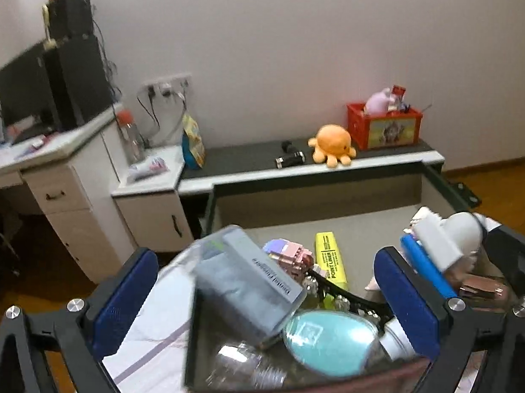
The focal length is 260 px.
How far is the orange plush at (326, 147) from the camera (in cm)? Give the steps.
Real size ~ 16.1 cm
Edges: (313, 152), (351, 140)
Size in pixels = sqrt((351 - 313)**2 + (152 - 140)**2) = 40 px
Distance = focal length * real size / size in pixels = 260 * 16.1 / 40 = 104.7 cm
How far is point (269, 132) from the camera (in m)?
1.279
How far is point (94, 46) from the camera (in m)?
0.886
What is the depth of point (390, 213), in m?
0.308
